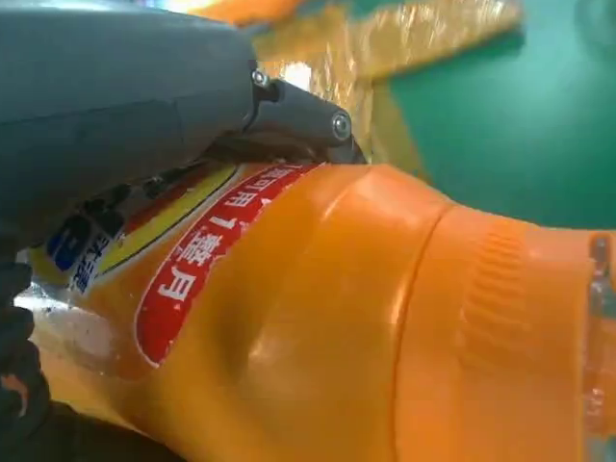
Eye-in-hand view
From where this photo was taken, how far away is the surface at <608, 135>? 169 millimetres
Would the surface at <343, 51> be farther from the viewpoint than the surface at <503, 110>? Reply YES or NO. YES
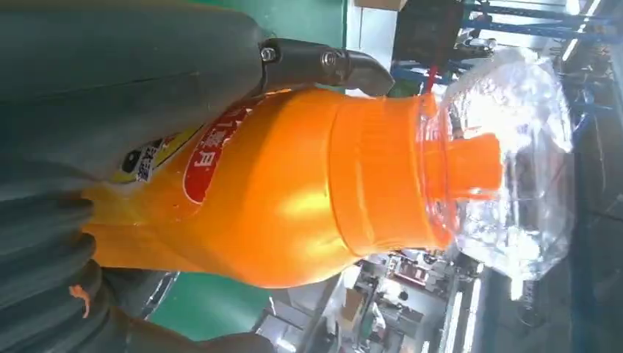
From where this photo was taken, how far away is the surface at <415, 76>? 2498 millimetres
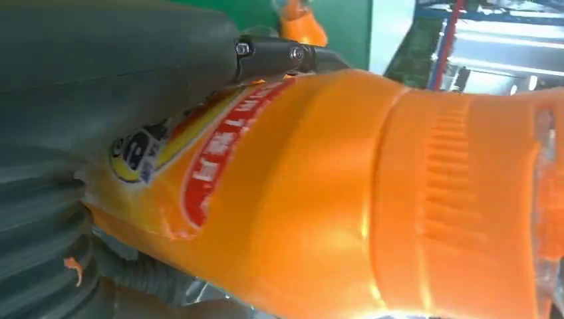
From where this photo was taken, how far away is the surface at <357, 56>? 785 millimetres
